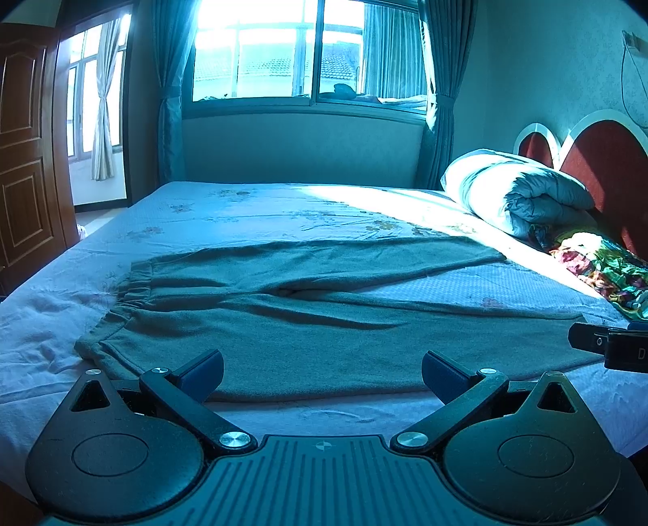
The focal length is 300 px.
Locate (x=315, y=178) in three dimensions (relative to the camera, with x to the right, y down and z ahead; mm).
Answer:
(-53, -636, 1812)

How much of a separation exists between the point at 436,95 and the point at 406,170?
0.57 metres

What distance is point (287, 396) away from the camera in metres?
0.30

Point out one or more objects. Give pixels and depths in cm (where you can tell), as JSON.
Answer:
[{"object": "window", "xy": [280, 53]}, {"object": "wooden door", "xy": [24, 154]}, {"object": "rolled quilt", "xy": [514, 190], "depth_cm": 83.5}, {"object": "bed sheet", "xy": [284, 211], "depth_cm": 95.1}]

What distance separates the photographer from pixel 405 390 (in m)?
0.32

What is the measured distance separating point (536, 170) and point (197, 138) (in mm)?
1782

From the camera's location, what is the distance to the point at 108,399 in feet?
0.21

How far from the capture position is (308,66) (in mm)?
1600

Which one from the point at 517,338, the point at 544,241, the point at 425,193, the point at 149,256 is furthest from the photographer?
the point at 425,193

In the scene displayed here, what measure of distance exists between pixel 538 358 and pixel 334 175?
5.492ft

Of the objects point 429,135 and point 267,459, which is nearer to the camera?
point 267,459

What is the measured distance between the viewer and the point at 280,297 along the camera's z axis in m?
0.47

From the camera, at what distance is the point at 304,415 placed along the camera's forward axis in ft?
0.94

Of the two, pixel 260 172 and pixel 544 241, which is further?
pixel 260 172

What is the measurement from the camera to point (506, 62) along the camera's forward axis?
1325mm

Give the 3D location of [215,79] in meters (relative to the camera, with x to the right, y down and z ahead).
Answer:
(-0.731, -1.360, 1.613)

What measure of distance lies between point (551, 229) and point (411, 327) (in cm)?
82.0

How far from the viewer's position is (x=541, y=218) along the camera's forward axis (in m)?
0.85
